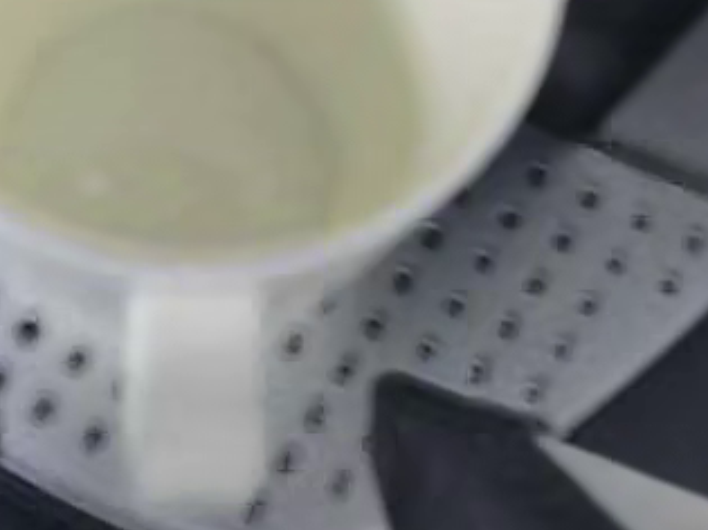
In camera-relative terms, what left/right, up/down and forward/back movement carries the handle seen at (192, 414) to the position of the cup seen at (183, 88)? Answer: Left: 0.0 inches, up: 1.9 inches, forward: 2.6 inches.
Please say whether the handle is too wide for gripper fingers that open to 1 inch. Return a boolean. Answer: False
